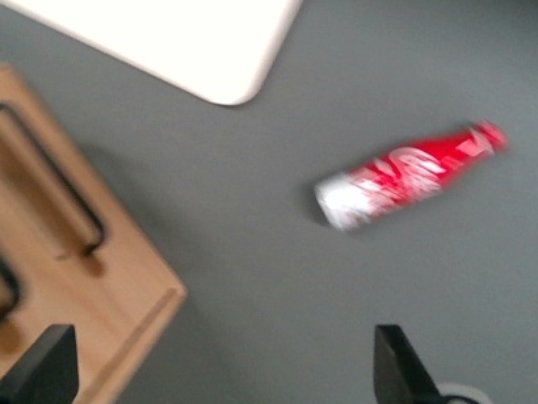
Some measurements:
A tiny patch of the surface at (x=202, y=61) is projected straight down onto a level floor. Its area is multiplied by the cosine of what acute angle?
1 deg

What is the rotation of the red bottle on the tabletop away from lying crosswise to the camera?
24 deg

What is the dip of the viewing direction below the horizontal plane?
77 deg

